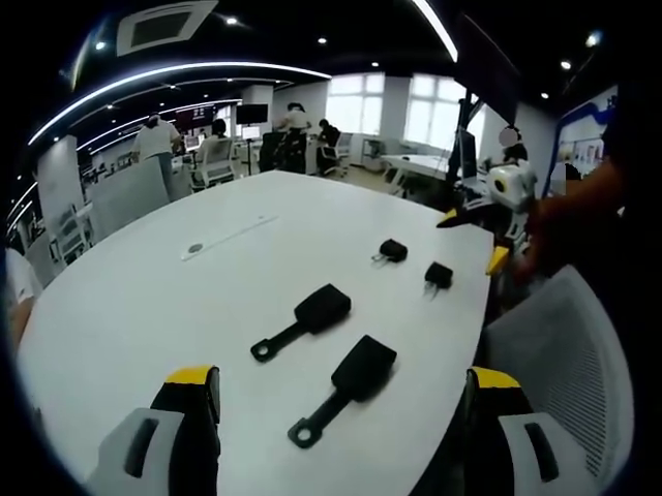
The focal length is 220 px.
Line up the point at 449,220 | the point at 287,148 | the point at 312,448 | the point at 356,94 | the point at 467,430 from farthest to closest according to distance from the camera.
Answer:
1. the point at 356,94
2. the point at 287,148
3. the point at 449,220
4. the point at 312,448
5. the point at 467,430

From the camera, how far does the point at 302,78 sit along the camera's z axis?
414.7 centimetres

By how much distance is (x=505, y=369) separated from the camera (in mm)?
206

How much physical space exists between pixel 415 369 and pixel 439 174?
1.924m

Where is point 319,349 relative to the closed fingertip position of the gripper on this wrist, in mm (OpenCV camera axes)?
(-32, 58, 161)

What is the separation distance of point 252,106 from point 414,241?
12.683ft

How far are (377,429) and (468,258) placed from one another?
448 millimetres

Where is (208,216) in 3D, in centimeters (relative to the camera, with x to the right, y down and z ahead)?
(-42.7, -15.1, 60.4)

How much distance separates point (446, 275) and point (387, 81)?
195.52 inches

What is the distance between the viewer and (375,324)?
314 millimetres

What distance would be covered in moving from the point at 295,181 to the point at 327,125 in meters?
3.544

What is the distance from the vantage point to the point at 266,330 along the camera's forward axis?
29.5 centimetres

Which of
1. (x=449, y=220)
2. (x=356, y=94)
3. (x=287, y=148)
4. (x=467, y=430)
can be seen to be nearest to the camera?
(x=467, y=430)

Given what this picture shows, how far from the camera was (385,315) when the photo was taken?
331 mm

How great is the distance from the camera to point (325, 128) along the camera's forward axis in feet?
11.974

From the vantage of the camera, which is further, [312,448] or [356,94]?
[356,94]

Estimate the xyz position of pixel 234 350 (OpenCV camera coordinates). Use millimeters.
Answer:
(-147, 121, 259)

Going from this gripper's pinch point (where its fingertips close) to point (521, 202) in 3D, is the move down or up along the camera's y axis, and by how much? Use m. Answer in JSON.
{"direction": "up", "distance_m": 0.151}

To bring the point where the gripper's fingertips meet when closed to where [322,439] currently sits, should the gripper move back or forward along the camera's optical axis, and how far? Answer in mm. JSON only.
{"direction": "forward", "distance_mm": 62}

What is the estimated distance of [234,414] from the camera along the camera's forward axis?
0.611ft

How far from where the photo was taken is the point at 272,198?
2.379ft

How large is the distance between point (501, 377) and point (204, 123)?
435.0 cm

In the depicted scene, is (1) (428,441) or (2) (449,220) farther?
(2) (449,220)

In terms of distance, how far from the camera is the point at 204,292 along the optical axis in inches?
13.40

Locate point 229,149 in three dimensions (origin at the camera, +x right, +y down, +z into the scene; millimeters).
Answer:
(-1352, -1384, 2144)

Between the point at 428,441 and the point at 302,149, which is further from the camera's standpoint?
the point at 302,149

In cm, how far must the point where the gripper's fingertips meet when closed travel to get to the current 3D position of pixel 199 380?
8.0
